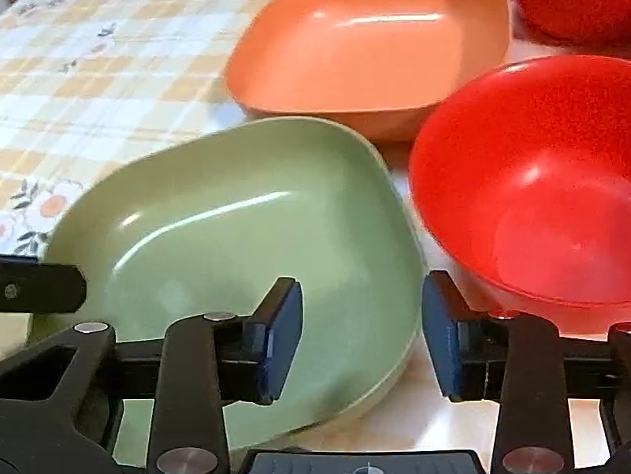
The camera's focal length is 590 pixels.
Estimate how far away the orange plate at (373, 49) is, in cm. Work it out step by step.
Actual size ≈ 15.3 cm
Opposite edges: (225, 68), (510, 46)
Size in pixels = √((510 - 225)² + (68 - 46)²) = 286 px
Depth = focal length × actual size / size in pixels = 590 × 15.3 / 286 = 31.6 cm
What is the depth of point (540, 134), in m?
0.23
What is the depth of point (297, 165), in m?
0.23
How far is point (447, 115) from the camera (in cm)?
21.2
